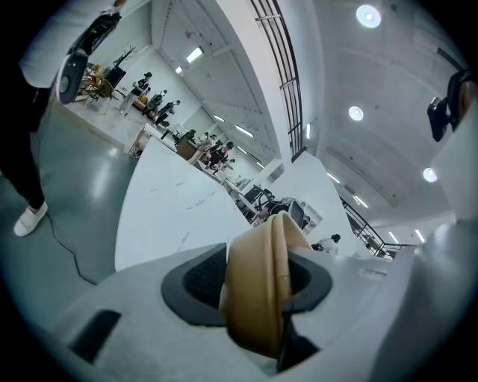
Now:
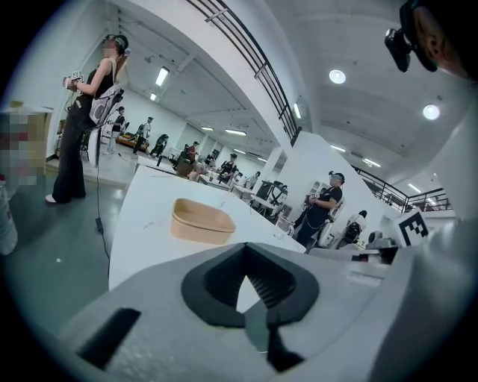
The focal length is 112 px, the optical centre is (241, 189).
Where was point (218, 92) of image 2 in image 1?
[241, 88]
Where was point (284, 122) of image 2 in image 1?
[292, 138]
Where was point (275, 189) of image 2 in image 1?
[263, 197]
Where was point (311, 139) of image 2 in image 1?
[311, 161]
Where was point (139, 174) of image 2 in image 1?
[150, 147]
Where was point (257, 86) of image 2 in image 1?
[279, 97]
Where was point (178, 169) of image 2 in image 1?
[178, 148]
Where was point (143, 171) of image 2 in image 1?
[154, 144]
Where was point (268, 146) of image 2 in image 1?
[270, 155]
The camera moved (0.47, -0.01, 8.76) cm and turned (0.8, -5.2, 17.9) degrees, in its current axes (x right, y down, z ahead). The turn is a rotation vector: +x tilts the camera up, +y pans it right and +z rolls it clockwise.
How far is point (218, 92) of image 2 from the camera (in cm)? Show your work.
In image 1: (241, 88)
Lens distortion: too large to triangulate
Depth: about 246.1 cm
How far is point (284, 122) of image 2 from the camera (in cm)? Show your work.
In image 1: (292, 138)
Lens distortion: too large to triangulate
Depth: about 350.8 cm
